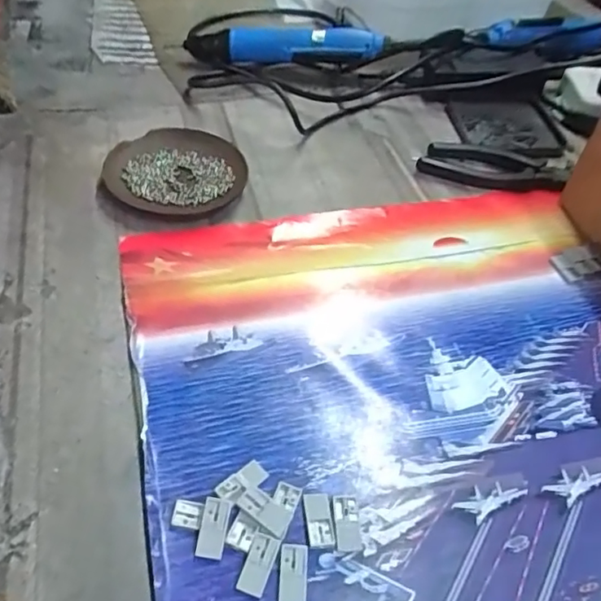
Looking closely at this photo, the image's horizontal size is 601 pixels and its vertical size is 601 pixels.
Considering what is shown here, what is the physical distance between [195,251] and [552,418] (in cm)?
27.3

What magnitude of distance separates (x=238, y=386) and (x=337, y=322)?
8.5 centimetres

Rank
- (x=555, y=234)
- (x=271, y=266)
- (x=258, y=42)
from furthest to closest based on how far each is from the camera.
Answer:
1. (x=258, y=42)
2. (x=555, y=234)
3. (x=271, y=266)

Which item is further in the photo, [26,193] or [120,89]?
[120,89]

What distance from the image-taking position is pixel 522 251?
1.487 ft

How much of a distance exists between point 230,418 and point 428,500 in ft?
0.40

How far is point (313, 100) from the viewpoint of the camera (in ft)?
1.84

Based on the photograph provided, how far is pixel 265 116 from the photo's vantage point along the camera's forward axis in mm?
574

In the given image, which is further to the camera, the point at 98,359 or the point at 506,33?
the point at 506,33

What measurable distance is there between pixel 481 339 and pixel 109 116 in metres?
0.40

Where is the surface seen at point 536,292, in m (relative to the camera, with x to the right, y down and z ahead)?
(0.179, -0.006, 0.425)

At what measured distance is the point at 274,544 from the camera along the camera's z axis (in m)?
0.28

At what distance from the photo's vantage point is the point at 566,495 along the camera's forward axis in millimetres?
321

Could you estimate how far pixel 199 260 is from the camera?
0.42 metres

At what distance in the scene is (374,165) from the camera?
528mm

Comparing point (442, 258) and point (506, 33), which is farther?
point (506, 33)

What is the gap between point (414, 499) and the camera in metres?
0.31

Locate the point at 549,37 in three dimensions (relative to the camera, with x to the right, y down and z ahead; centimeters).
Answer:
(29.0, -30.7, 65.4)

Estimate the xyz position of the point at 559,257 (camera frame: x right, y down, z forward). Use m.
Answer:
(0.205, -0.034, 0.445)

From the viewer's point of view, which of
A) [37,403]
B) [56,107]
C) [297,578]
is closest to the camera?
[297,578]

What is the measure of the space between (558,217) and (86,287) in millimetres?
390

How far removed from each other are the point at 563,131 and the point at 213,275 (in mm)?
426

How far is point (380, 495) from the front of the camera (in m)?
0.31
